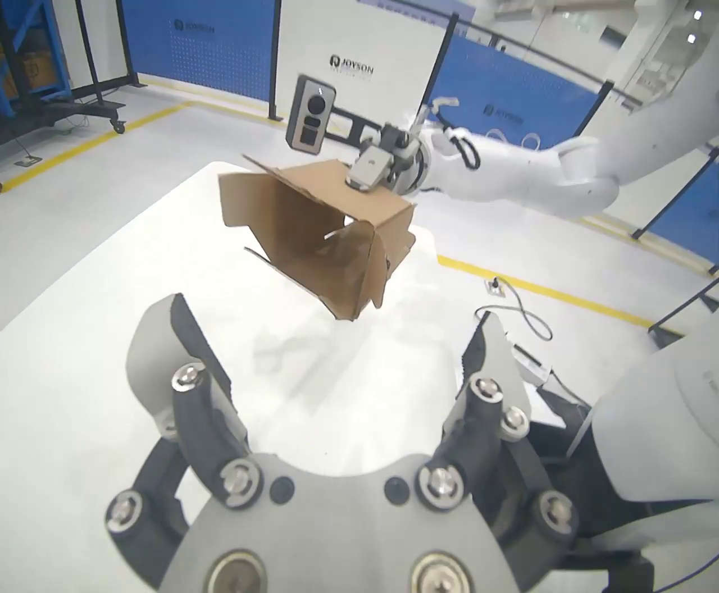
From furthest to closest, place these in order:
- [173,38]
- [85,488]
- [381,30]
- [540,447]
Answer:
1. [173,38]
2. [381,30]
3. [540,447]
4. [85,488]

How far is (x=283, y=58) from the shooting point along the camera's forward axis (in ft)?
7.717

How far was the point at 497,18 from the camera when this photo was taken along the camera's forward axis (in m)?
2.357

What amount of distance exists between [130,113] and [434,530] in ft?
10.633

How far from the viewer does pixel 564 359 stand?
1.386 metres

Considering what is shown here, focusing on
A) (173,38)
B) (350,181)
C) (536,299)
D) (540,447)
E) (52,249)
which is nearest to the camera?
(350,181)

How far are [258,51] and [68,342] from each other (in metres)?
3.129

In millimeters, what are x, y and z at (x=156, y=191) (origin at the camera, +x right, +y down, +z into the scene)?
(-1085, -642, 1512)

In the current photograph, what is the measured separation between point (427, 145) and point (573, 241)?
3010 millimetres

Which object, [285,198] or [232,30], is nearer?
[285,198]

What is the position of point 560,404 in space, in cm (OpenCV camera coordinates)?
(62.0, 29.3, 73.4)

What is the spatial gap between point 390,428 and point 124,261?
1.500 feet

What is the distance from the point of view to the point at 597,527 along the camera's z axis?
515 millimetres

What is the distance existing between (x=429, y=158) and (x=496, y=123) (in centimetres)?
290.1

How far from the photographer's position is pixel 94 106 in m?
1.739

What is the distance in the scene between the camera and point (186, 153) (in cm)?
187.7

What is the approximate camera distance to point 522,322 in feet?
4.916

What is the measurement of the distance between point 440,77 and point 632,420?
290.3 cm

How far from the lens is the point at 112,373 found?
0.966 feet

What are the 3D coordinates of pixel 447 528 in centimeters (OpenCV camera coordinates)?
(2.0, 4.4, 5.0)

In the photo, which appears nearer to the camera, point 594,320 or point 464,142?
point 464,142

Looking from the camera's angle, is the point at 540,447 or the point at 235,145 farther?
the point at 235,145

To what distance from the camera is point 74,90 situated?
2.004 metres
